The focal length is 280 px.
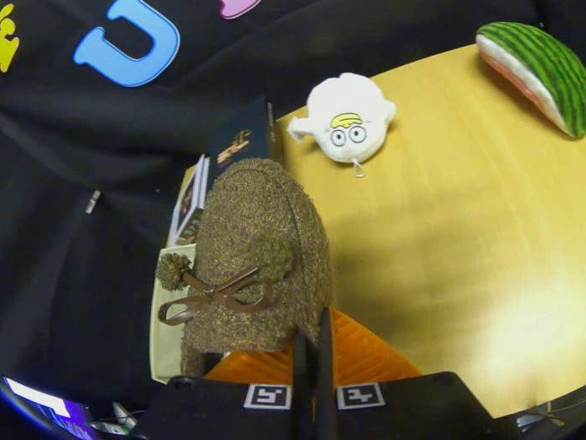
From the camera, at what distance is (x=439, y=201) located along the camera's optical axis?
14.59 inches

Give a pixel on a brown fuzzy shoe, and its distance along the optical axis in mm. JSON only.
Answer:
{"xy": [258, 249], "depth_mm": 131}

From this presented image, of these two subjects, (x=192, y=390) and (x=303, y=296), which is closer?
(x=192, y=390)

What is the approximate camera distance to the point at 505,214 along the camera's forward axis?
0.975 feet

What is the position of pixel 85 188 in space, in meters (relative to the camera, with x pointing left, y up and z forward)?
(0.905, 0.131, 0.946)

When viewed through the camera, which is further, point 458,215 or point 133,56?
point 133,56

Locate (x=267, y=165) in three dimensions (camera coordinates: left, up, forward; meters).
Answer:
(0.015, 0.036, 0.160)

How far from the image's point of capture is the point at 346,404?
63 millimetres

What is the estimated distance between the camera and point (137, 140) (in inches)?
33.88

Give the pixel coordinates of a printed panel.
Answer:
(189, 200)

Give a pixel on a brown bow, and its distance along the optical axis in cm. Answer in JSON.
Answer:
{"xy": [216, 293], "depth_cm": 12.4}

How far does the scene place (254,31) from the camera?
560 mm

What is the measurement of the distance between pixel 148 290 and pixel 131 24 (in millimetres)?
1114

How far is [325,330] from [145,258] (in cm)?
117.4

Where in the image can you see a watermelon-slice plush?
(540, 77)

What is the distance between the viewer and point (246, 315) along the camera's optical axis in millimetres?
117

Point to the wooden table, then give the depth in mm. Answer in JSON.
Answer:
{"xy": [494, 224], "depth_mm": 304}

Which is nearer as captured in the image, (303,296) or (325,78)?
(303,296)

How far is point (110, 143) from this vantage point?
0.847 metres

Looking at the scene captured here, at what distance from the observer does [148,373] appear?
2.755 ft

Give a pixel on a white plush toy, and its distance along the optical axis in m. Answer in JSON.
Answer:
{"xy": [349, 119], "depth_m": 0.427}

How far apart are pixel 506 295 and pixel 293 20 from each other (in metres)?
0.794

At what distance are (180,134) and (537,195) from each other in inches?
39.04
